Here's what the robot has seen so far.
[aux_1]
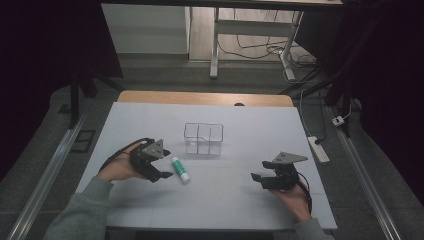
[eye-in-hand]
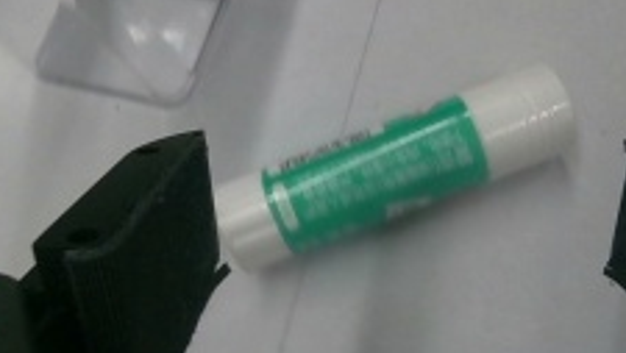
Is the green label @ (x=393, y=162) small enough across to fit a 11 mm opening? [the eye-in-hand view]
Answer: no
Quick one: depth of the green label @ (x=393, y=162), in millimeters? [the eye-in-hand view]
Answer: 154 mm
